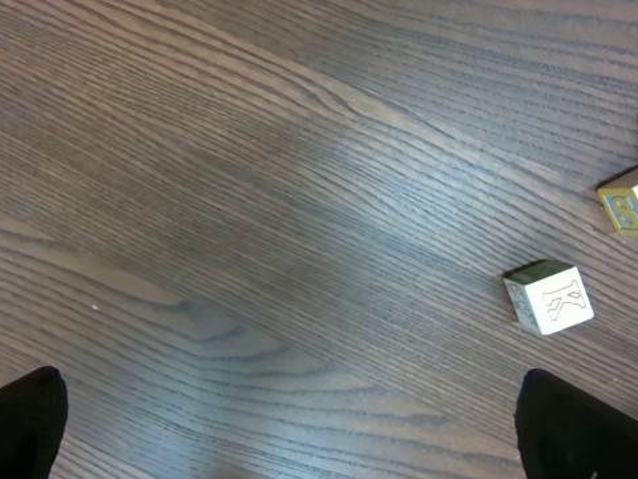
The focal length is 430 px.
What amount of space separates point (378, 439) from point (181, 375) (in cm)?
13.3

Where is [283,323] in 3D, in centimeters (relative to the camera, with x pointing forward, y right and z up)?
(27.3, -2.3, -5.3)

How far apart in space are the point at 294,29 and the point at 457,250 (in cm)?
16.7

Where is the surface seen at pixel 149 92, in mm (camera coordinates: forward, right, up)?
(260, -105, 91)

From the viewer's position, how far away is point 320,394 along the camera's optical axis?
277 mm

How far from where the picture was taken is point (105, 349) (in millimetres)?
271

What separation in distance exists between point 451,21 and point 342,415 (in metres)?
0.250

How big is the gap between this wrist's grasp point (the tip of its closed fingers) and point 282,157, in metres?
0.190

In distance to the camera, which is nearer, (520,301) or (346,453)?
(520,301)

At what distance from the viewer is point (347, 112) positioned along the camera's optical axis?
264 mm

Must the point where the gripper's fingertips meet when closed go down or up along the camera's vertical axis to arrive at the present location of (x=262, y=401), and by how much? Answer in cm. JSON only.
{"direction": "down", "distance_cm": 7.0}

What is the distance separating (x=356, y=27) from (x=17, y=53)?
8.36 inches

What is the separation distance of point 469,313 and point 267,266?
12.8cm

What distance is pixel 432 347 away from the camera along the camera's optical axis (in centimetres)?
27.6

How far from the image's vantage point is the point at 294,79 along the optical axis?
262 mm

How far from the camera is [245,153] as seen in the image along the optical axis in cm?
26.4

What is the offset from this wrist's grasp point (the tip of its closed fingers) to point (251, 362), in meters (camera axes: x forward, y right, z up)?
(0.179, -0.035, -0.045)

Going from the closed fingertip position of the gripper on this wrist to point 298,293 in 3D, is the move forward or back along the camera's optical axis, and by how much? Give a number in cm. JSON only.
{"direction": "forward", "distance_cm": 17.7}

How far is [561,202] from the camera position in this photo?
271mm

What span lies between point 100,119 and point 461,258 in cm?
24.1

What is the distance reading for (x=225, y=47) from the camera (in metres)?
0.259

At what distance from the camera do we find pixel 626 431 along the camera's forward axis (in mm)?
71

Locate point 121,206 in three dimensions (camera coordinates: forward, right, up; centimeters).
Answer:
(26.5, -12.6, 2.1)
